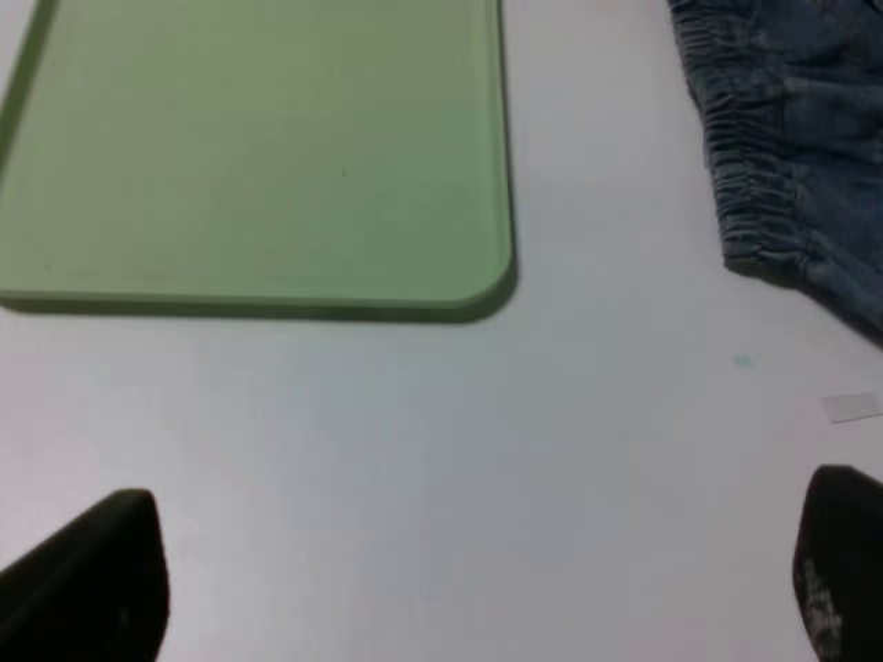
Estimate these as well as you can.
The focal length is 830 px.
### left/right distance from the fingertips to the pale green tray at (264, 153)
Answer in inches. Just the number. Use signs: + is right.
-3.3

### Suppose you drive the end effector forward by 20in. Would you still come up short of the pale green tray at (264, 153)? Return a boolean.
false

